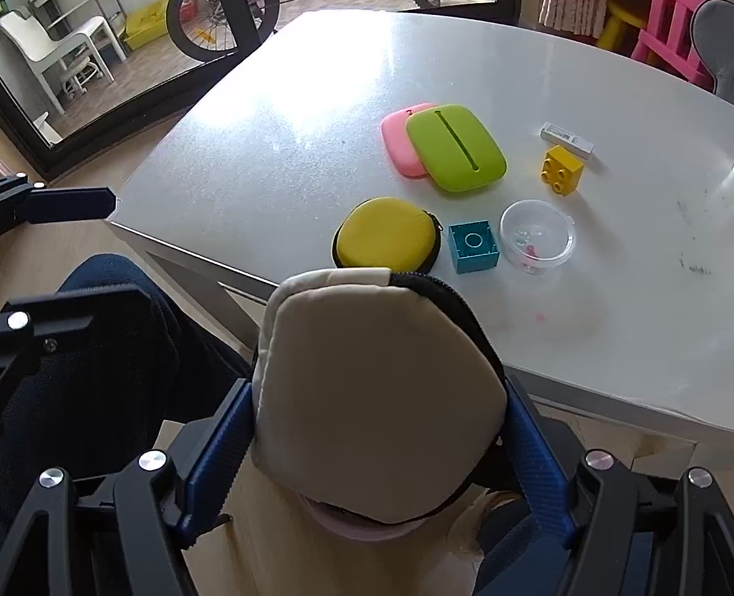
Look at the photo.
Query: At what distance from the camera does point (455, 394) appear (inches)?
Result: approx. 4 in
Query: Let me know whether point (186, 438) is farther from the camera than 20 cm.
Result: no
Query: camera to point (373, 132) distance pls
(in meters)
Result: approx. 0.37 m
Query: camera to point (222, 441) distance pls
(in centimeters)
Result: approx. 9 cm
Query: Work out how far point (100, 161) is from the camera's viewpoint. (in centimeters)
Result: approx. 126 cm
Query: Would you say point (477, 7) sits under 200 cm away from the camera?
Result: yes
